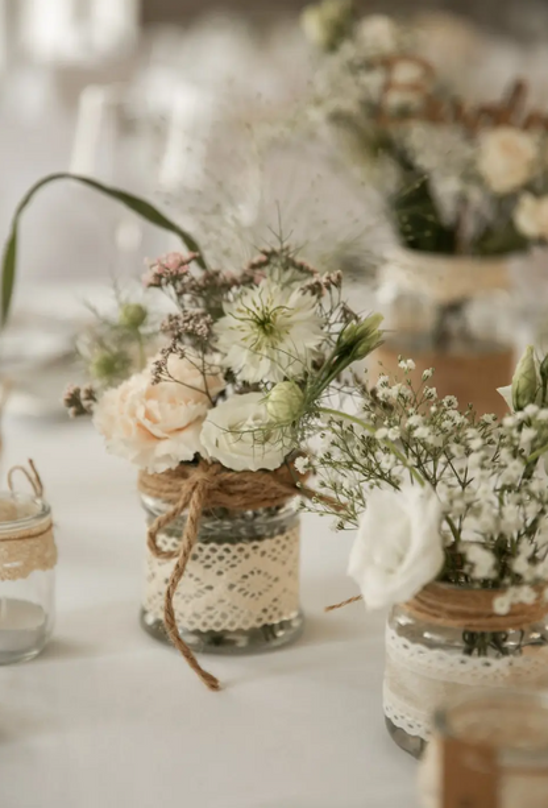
What's the end-to-end length of the flower bouquet in jar at x=224, y=438? (in m) Leave out the unit. 0.187
Width across the clear glass jar at x=451, y=323, please. (in m) Leave out the unit. 0.104
Could you tell me the width of the small glass jar with lace at x=228, y=579? (in m) Leave out the unit. 0.068
Using depth, how far is the flower bouquet in jar at x=224, y=438 from the small glass jar with lace at x=228, y=579? (in m) Leave out the unit. 0.076
